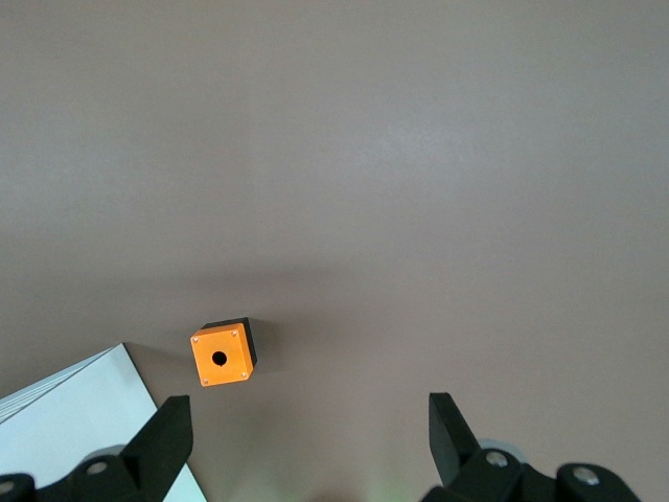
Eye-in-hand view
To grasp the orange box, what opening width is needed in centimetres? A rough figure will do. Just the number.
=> 9
